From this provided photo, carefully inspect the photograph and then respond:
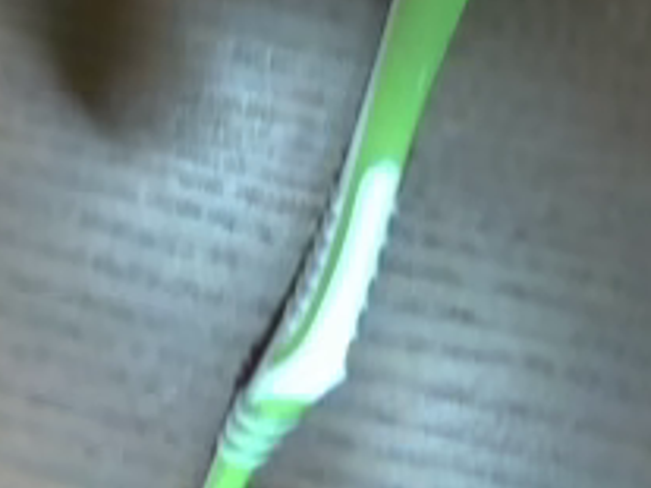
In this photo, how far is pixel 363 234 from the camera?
0.419ft

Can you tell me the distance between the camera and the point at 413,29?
0.118 meters

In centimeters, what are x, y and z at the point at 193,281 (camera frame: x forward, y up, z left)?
(14.6, -0.5, 1.8)

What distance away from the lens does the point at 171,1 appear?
0.127 meters

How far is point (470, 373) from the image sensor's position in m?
0.151

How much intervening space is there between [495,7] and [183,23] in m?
0.039

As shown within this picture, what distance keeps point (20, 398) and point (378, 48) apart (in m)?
0.078

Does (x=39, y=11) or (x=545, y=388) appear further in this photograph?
(x=545, y=388)

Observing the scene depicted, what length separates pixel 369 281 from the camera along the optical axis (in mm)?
132

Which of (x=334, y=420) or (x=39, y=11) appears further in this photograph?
(x=334, y=420)

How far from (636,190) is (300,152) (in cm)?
4.5

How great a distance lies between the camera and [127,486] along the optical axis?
166 mm

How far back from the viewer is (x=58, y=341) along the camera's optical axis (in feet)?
0.503

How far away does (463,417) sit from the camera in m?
0.155

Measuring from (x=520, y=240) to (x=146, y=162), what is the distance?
5.2cm

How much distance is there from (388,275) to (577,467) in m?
0.045

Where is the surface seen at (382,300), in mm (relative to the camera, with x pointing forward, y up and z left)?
(146, -8, -8)

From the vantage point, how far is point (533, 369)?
150 mm

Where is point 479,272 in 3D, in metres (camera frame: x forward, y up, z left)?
(0.142, -0.004, -0.022)
